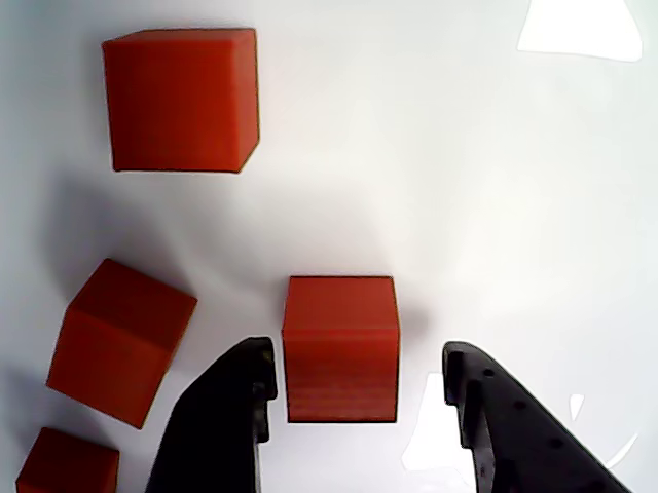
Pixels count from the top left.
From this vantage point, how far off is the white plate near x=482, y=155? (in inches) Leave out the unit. 3.9
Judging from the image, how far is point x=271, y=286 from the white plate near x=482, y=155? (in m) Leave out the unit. 0.047
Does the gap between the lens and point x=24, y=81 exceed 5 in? no
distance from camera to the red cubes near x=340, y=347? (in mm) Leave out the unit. 91
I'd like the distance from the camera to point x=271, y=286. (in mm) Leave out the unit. 108
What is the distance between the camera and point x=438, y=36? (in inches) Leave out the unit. 3.5
